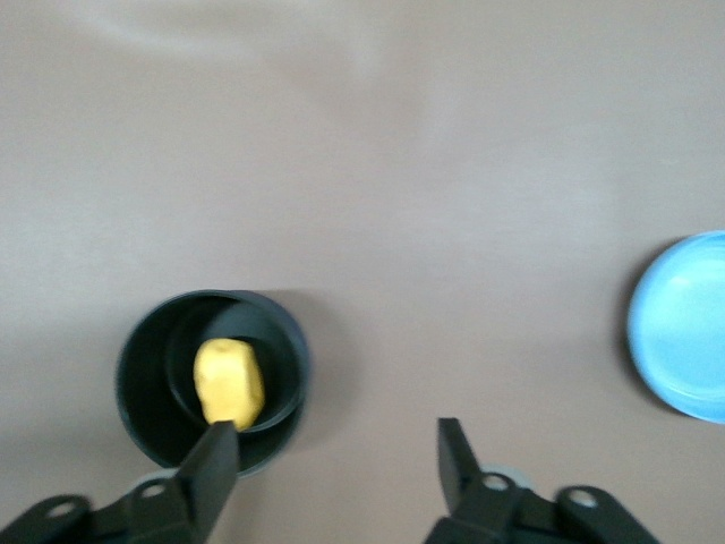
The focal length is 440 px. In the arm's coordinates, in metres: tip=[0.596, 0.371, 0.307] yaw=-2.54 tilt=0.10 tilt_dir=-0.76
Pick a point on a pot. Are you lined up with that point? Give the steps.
Pot: at (148, 408)
Spot straight below the gripper: (358, 324)
Gap right in the picture ≈ -0.200 m
Gap up in the picture ≈ -0.071 m
Picture right, in the arm's axes = (cos(yaw), sin(yaw)) = (cos(-2.54), sin(-2.54)) = (-0.824, -0.566)
Picture up, in the arm's axes = (-sin(yaw), cos(yaw)) = (0.566, -0.824)
Move = gap right * picture right + gap up * picture up = -0.200 * (-0.824, -0.566) + (-0.071) * (0.566, -0.824) = (0.125, 0.172) m
Target = tip + move = (0.596, 0.371) + (0.125, 0.172) = (0.721, 0.543) m
Distance to move = sqrt(0.125^2 + 0.172^2) = 0.213 m
Lined up (within 0.02 m)? 0.213 >= 0.02, so no
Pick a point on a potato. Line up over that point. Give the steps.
Potato: at (230, 383)
Spot straight below the gripper: (358, 324)
Gap right in the picture ≈ -0.121 m
Gap up in the picture ≈ -0.047 m
Picture right, in the arm's axes = (cos(yaw), sin(yaw)) = (cos(-2.54), sin(-2.54)) = (-0.824, -0.566)
Picture up, in the arm's axes = (-sin(yaw), cos(yaw)) = (0.566, -0.824)
Move = gap right * picture right + gap up * picture up = -0.121 * (-0.824, -0.566) + (-0.047) * (0.566, -0.824) = (0.073, 0.107) m
Target = tip + move = (0.596, 0.371) + (0.073, 0.107) = (0.669, 0.478) m
Distance to move = sqrt(0.073^2 + 0.107^2) = 0.130 m
Lined up before moving (within 0.02 m)? 0.130 >= 0.02, so no
